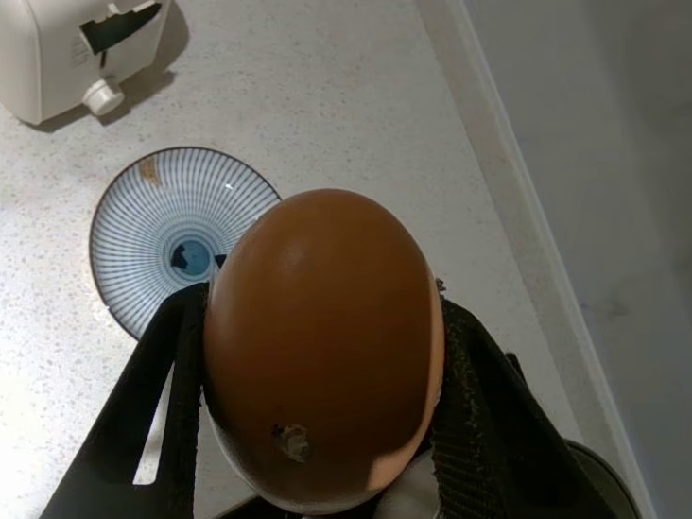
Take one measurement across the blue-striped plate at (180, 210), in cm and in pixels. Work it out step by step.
Real size ~ 15.2 cm
Edges: (99, 291), (233, 158)
Apparent size = sqrt((233 - 99)**2 + (291 - 158)**2) = 189 px
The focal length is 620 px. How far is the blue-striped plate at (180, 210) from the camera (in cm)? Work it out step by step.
Depth = focal length * real size / apparent size = 620 * 15.2 / 189 = 49.9 cm
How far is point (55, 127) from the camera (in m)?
0.48
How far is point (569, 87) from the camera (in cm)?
55.0
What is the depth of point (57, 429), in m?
0.46
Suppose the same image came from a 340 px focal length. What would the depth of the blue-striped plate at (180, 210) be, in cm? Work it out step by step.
Depth = focal length * real size / apparent size = 340 * 15.2 / 189 = 27.3 cm
